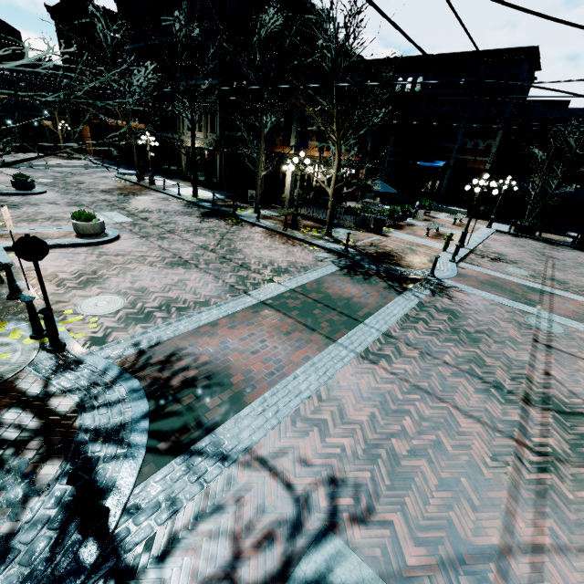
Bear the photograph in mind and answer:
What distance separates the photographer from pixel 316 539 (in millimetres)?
3326

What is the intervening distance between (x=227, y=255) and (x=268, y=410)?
7418 millimetres

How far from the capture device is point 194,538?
3.22 metres

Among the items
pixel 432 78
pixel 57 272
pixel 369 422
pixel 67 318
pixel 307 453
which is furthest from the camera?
pixel 432 78

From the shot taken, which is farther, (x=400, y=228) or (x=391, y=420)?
(x=400, y=228)

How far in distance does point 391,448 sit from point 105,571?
3750mm

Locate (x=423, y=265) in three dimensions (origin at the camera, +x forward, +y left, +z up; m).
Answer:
(12.71, -5.74, 1.17)

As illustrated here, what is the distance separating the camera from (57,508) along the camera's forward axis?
10.8ft

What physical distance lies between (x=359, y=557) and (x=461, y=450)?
2401 millimetres

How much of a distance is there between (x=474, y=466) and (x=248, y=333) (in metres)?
4.74

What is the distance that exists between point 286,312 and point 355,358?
2.29m

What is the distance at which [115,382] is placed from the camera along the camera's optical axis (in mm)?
4996

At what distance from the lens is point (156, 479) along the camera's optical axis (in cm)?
371

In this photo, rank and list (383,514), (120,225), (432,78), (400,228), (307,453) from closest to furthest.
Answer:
(383,514), (307,453), (120,225), (400,228), (432,78)

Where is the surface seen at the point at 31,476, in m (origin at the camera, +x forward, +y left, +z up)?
(3.59, 3.20, -2.27)

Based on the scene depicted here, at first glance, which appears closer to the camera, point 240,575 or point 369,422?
point 240,575

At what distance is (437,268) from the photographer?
12.4 metres

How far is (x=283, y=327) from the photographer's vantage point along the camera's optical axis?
717 centimetres

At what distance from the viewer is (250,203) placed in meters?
20.4

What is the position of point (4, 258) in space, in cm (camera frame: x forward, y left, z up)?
(853, 841, 97)

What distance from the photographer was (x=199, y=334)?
6535 mm

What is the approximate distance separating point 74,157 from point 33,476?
42558 mm

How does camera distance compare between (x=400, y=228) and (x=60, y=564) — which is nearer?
(x=60, y=564)
